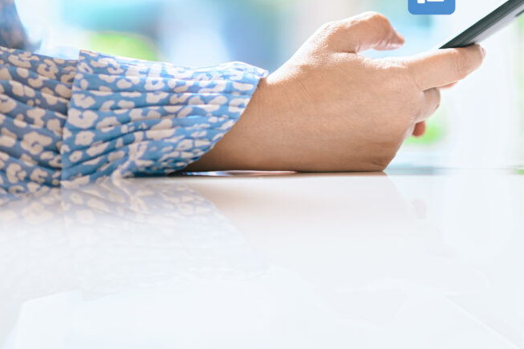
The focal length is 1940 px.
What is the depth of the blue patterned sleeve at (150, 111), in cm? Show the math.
Endpoints: (67, 111), (244, 111)
Actual span ≈ 10.4 cm
Apparent span = 244 − 67 = 177 px
Depth = focal length × actual span ÷ apparent span = 1940 × 10.4 ÷ 177 = 114.0 cm
